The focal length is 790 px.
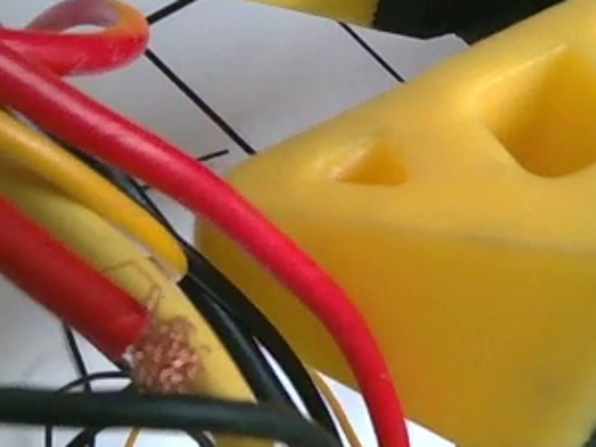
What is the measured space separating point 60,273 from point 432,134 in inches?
1.18

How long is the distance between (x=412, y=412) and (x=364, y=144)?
0.084 ft

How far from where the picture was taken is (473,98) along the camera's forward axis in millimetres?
62

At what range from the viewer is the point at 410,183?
0.196 feet

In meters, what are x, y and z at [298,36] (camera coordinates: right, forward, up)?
(0.001, 0.355, 0.084)

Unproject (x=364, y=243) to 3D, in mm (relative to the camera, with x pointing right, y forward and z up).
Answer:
(5, 60, -2)

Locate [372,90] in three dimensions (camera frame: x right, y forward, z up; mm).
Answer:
(34, 360, 61)

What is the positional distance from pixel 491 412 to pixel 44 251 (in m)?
0.04

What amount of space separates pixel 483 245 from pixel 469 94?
0.01m

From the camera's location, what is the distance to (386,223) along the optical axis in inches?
2.31

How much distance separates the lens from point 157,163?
0.05 metres

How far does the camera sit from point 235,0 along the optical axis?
347 mm

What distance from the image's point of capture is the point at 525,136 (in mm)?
68

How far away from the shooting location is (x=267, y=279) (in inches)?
2.55

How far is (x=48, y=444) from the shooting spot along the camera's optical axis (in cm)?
22.1

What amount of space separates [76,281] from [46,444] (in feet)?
0.63

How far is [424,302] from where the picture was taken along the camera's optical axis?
0.202 ft
